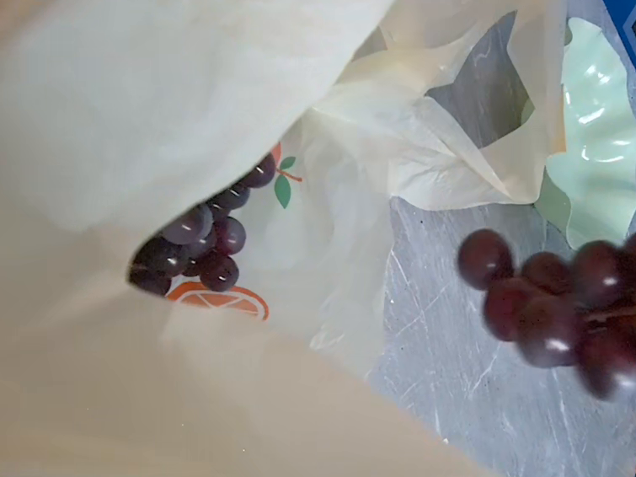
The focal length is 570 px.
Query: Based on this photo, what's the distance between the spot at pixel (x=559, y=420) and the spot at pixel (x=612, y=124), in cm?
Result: 32.9
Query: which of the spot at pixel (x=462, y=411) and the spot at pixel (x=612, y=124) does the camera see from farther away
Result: spot at pixel (x=612, y=124)
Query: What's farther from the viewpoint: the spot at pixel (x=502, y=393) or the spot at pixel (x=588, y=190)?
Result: spot at pixel (x=588, y=190)
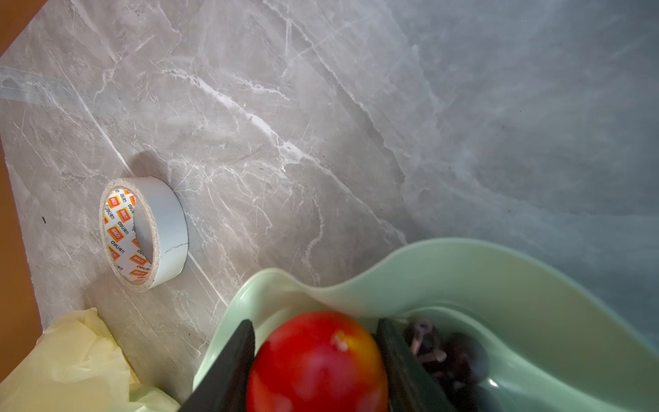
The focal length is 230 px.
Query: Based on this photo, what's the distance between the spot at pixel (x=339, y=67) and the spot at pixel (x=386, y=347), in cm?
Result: 12.6
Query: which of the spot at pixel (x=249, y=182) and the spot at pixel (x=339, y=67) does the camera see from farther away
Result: spot at pixel (x=249, y=182)
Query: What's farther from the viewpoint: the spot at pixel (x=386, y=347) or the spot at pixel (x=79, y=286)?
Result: spot at pixel (x=79, y=286)
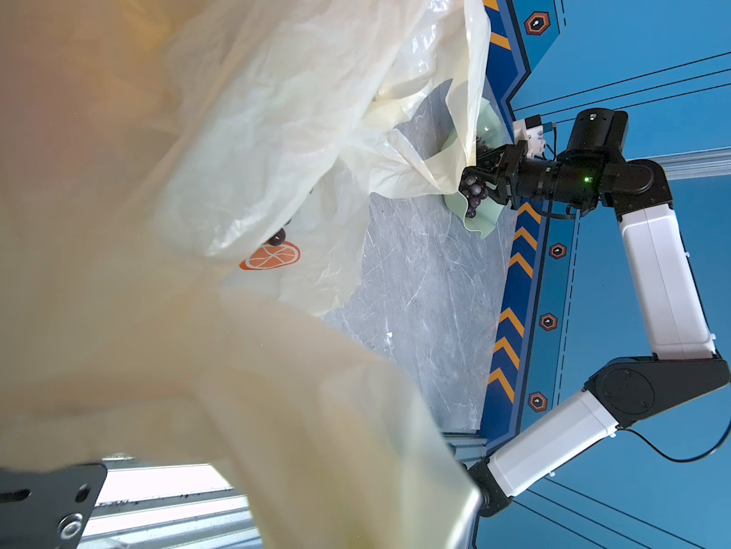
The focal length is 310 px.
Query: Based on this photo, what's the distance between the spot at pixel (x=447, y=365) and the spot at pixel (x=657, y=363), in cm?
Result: 33.6
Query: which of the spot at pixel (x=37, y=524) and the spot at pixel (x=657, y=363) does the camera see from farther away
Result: spot at pixel (x=657, y=363)
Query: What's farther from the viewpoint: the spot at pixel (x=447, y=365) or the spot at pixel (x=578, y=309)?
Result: spot at pixel (x=578, y=309)
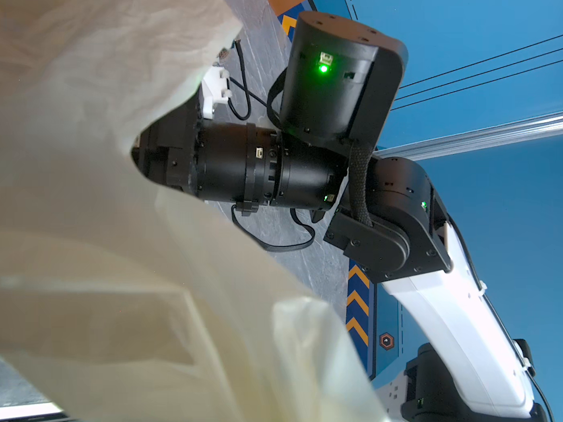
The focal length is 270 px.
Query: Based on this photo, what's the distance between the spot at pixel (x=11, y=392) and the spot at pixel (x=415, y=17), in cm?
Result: 85.4
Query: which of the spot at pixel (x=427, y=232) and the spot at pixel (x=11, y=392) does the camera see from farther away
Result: spot at pixel (x=11, y=392)
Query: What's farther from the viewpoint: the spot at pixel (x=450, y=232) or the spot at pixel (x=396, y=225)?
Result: spot at pixel (x=450, y=232)
